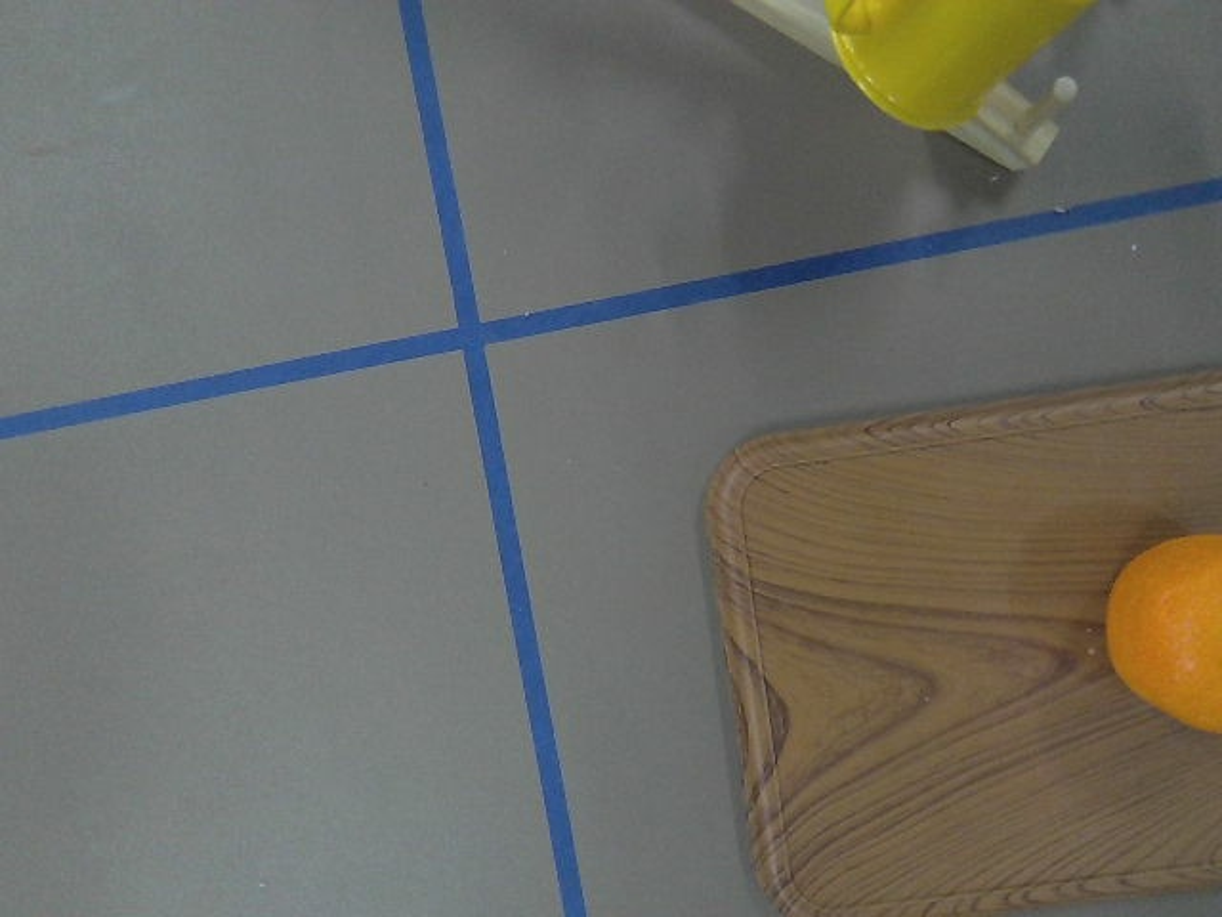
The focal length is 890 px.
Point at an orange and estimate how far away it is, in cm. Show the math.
Pixel: (1165, 602)
Opposite edges: (1164, 541), (1164, 711)
Size in pixels = 711 − 541 = 170 px
Real size ≈ 6.5 cm
Depth = focal length × real size ÷ size in pixels = 890 × 6.5 ÷ 170 = 34.0 cm
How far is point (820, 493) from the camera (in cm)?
37.8
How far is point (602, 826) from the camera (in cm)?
39.8
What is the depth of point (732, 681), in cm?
38.7
